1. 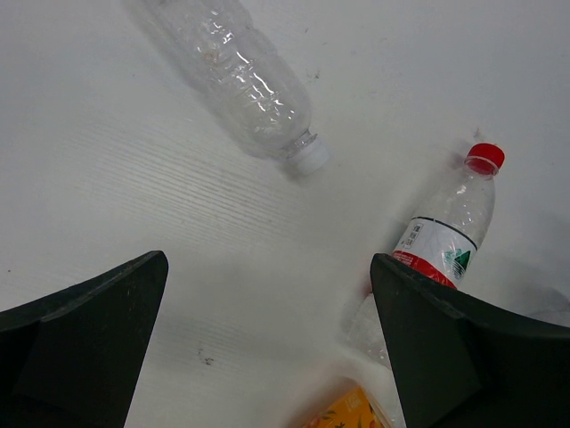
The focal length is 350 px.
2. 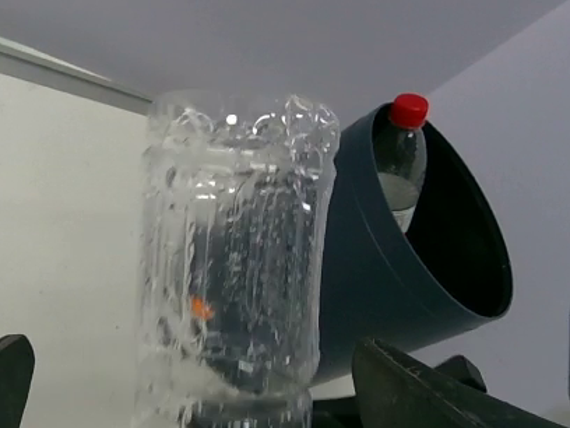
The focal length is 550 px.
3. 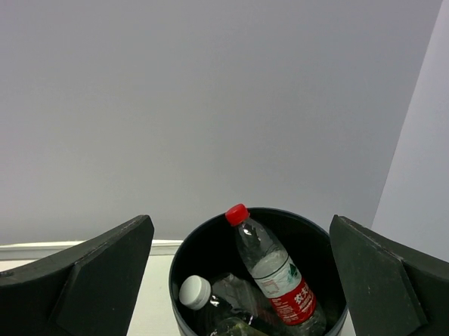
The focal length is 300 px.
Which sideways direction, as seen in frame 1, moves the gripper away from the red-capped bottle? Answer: left
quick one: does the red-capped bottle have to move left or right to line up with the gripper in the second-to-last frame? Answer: left
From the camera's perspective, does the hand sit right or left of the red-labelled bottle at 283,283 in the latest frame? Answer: left
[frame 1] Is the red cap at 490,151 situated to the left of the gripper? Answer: Nope
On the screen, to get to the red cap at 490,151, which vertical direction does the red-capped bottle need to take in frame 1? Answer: up
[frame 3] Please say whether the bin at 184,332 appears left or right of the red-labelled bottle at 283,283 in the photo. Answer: left
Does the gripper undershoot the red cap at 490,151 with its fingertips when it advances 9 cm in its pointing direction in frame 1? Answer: Yep
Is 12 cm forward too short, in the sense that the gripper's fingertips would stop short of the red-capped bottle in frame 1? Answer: Nope
